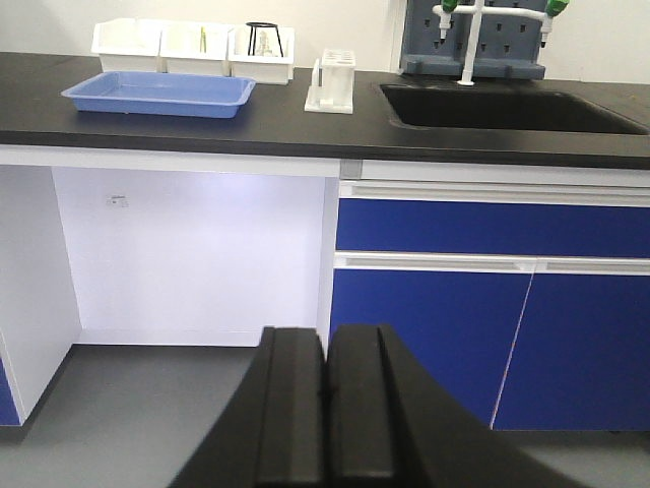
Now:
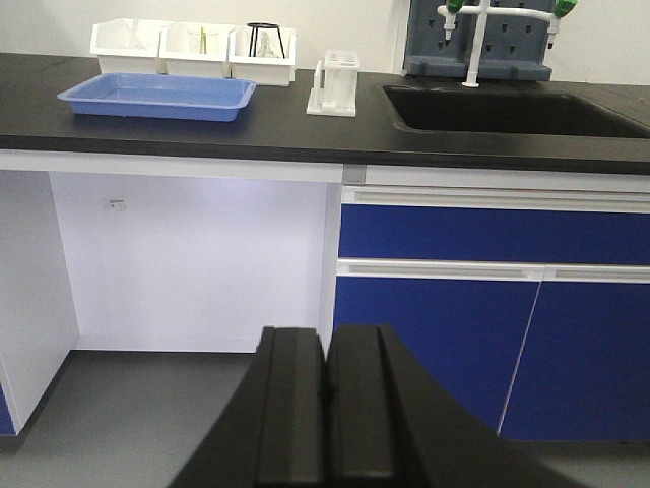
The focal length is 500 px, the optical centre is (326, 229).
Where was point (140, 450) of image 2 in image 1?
[142, 441]
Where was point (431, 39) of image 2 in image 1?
[427, 38]
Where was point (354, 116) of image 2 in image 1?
[351, 113]
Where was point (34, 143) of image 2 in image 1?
[39, 139]
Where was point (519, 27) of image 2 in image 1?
[513, 27]
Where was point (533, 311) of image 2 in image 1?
[526, 303]
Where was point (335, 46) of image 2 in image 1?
[333, 45]
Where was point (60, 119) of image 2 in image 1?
[63, 115]
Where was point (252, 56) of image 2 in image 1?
[251, 55]
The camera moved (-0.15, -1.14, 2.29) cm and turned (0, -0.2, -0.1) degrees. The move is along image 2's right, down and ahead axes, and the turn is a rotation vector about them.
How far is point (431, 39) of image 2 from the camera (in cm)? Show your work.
Same point in image 1: (427, 38)
Lens distortion: small
With the camera's turn undone = (427, 38) rotated by (0, 0.2, 0.1) degrees = (429, 38)
Shift in x = 429 - 431 = -2 px, too small to triangulate
Depth ~ 141.3 cm
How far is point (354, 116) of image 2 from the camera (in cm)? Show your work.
Same point in image 1: (351, 113)
Lens distortion: small
With the camera's turn undone = (351, 113) rotated by (0, 0.2, 0.1) degrees = (353, 113)
Shift in y = 113 - 116 = -3 px, too small to triangulate
Depth ~ 100.0 cm
